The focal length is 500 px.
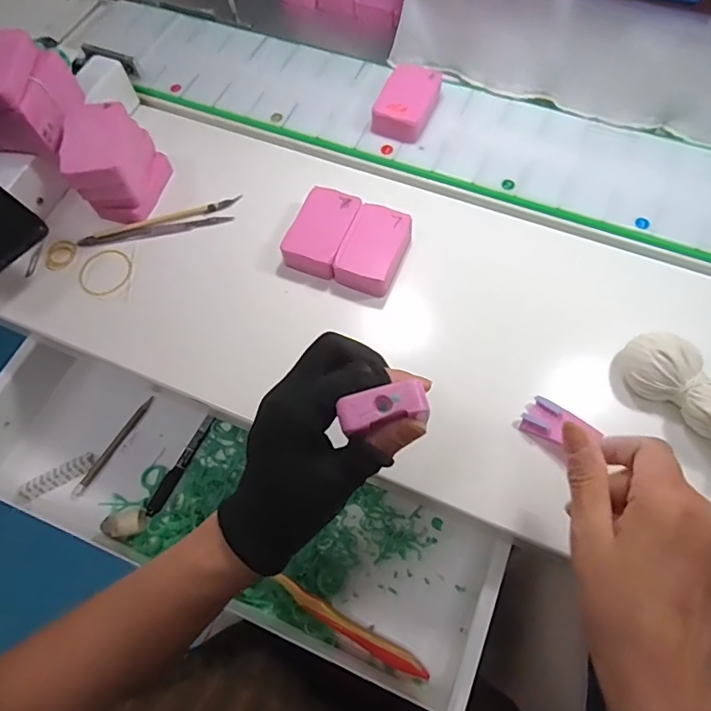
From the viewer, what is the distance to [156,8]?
22.80 inches

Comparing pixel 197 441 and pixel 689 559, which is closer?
pixel 689 559

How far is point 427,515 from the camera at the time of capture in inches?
17.22

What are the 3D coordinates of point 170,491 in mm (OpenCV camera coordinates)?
(-172, 128, 473)

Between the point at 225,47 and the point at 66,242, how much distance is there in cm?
27.2

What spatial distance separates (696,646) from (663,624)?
0.019m

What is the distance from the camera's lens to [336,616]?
1.347ft

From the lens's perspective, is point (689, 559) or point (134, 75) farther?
point (134, 75)

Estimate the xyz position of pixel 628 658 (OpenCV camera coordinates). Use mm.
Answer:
(118, 131, 212)

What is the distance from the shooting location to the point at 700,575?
0.216 m

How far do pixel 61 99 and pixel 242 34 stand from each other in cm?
21.7

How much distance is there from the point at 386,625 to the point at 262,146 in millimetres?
444

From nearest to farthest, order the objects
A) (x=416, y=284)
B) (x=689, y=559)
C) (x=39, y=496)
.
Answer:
(x=689, y=559)
(x=39, y=496)
(x=416, y=284)

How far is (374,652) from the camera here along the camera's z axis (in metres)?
0.397

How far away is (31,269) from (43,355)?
81 millimetres

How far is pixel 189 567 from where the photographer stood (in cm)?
28.0

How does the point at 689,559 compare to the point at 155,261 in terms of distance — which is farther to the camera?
the point at 155,261

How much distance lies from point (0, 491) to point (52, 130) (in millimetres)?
312

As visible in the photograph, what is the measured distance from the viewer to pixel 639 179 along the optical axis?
0.429 metres

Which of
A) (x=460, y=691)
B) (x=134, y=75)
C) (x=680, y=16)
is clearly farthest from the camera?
(x=134, y=75)

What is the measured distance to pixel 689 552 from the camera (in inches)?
8.53

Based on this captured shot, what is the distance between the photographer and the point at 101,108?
0.417 m

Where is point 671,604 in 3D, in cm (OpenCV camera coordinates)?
(13.7, 10.8, 21.2)
